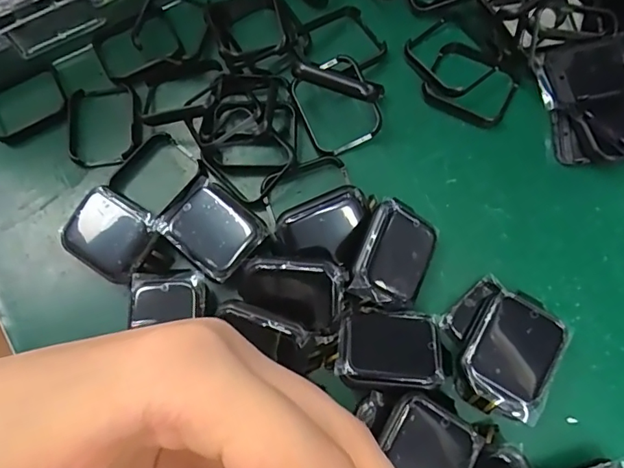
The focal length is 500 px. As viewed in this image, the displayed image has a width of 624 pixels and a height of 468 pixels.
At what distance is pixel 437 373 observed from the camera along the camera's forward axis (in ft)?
0.670

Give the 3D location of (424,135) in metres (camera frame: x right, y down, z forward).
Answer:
(0.058, -0.051, 0.258)

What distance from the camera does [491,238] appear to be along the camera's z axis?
239 mm

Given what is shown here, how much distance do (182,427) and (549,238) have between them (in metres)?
0.199

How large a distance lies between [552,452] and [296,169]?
0.172 meters

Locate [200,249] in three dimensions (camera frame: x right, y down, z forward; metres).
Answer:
(-0.051, 0.007, 0.228)

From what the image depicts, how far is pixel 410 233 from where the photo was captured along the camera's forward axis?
223mm

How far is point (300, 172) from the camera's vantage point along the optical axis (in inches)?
9.97

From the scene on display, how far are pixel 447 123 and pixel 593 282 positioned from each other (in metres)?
0.103

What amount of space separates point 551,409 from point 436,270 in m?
0.077

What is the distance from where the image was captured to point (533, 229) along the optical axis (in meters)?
0.240

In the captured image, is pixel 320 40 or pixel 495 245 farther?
pixel 320 40

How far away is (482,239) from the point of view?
23.9 cm

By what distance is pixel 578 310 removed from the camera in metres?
0.228

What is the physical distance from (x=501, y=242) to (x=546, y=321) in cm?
4.4

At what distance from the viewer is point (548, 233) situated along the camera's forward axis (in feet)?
0.783

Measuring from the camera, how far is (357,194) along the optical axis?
225mm

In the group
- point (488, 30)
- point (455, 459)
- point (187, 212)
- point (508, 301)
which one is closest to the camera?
point (455, 459)

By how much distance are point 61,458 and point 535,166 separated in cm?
23.1

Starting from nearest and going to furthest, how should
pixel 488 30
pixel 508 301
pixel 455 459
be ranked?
pixel 455 459
pixel 508 301
pixel 488 30

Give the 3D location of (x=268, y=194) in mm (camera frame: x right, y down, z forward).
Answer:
(-22, -20, 254)

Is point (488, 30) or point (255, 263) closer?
point (255, 263)

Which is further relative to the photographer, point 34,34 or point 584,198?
point 34,34
